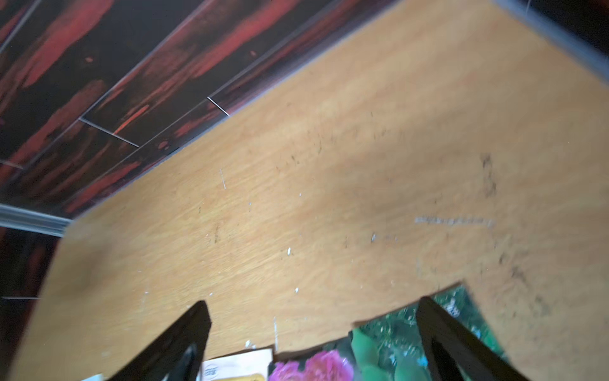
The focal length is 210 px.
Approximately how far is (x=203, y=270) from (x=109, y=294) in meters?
0.260

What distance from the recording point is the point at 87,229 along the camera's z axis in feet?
1.914

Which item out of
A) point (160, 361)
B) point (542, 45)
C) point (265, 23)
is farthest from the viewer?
point (265, 23)

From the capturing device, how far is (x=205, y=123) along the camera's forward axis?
1.671 feet

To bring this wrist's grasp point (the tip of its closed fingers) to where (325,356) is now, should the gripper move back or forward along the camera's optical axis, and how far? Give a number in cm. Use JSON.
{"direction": "forward", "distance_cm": 12.1}

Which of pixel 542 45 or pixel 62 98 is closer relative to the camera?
pixel 542 45

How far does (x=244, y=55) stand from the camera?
40.6cm

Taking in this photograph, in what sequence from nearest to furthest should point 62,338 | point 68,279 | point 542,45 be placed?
1. point 542,45
2. point 62,338
3. point 68,279

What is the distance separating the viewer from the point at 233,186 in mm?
378

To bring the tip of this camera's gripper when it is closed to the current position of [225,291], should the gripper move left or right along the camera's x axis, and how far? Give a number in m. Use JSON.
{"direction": "left", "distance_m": 0.116}

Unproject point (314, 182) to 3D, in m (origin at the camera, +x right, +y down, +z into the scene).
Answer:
(0.010, -0.008, 0.301)

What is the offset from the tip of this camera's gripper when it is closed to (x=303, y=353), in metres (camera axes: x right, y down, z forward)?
(-0.005, 0.112, 0.132)

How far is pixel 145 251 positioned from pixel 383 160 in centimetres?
47.2

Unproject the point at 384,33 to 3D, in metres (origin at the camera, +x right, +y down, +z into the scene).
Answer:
(0.127, -0.240, 0.353)

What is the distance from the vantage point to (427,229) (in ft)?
0.715

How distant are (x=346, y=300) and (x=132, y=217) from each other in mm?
531

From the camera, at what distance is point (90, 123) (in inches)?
17.63

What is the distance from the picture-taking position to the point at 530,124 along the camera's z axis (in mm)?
211

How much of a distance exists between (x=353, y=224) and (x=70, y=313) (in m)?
0.642

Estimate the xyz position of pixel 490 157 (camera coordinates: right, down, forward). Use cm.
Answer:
(18.5, -3.0, 21.6)

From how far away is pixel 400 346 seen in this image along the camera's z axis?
0.633 feet

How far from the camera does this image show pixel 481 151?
0.222 metres

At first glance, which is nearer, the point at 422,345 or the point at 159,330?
the point at 422,345

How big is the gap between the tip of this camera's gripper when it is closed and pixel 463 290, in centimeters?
16.7

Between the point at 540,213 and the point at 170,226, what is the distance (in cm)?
52.6

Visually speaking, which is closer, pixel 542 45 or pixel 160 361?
pixel 160 361

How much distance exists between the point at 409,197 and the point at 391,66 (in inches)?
7.74
